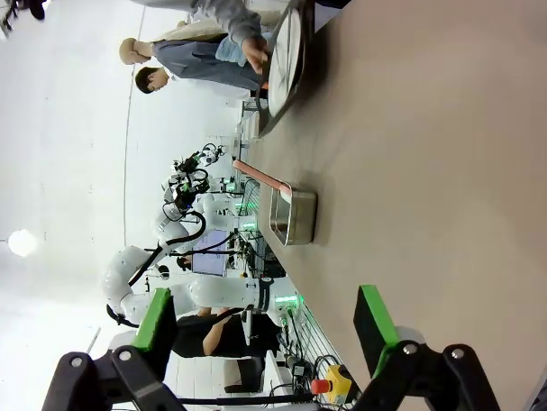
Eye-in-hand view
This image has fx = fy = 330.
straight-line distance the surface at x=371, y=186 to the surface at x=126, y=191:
4.79 metres
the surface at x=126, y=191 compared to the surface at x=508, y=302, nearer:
the surface at x=508, y=302
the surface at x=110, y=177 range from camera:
4.48 metres
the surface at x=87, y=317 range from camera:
3.43 metres
